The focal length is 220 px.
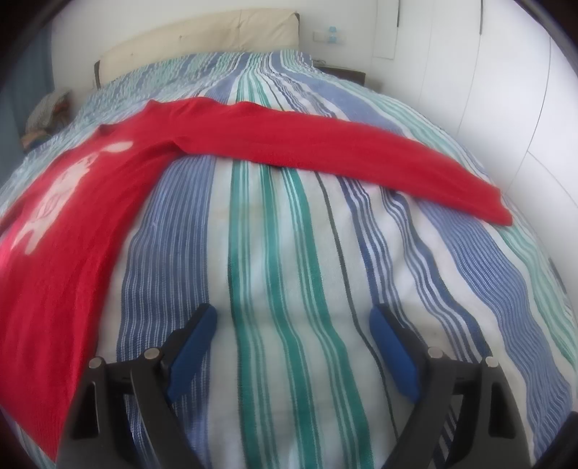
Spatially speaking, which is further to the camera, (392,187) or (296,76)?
(296,76)

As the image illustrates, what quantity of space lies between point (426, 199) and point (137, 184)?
225mm

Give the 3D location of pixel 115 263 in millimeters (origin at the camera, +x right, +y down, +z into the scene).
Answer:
(-103, 10, 101)

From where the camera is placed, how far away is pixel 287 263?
0.346 feet

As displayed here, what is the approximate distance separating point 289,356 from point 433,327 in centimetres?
6.6

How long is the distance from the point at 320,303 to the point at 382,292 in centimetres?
3.0

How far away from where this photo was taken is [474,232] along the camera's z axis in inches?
4.67

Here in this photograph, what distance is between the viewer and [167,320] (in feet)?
0.280

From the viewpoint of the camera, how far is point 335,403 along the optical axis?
65 mm

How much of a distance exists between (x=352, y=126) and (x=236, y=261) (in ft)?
0.602

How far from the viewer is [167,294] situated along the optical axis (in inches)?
3.67

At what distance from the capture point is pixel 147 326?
8.3 cm

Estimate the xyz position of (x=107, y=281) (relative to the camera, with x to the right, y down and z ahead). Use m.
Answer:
(-0.104, 0.020, 0.093)

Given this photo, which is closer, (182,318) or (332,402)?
(332,402)

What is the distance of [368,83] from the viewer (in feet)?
4.598

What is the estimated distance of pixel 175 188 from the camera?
14.5 cm

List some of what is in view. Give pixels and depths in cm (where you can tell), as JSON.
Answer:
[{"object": "white wall", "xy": [488, 90]}, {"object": "bedspread", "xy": [289, 253], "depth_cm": 10.9}, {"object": "cream headboard", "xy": [202, 40]}]

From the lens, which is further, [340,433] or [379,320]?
[379,320]
